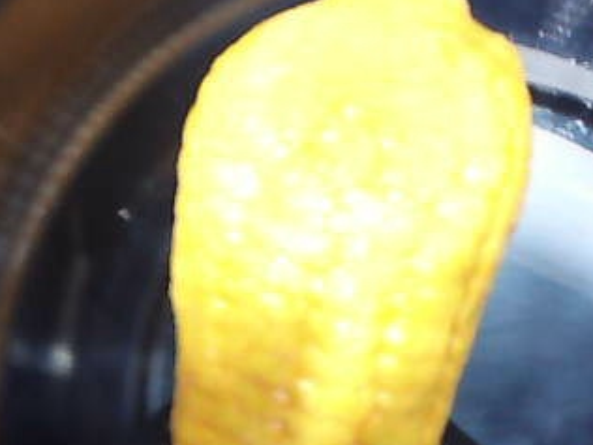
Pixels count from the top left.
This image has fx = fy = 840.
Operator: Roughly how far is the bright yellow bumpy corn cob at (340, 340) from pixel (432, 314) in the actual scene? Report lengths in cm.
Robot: About 1.1 cm
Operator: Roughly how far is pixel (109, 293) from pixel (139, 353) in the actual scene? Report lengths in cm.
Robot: About 1.7 cm
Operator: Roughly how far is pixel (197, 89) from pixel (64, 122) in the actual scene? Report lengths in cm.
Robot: About 2.7 cm
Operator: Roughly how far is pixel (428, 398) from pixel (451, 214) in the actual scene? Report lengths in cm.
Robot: About 2.1 cm
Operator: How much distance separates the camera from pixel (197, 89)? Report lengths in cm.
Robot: About 16.2 cm
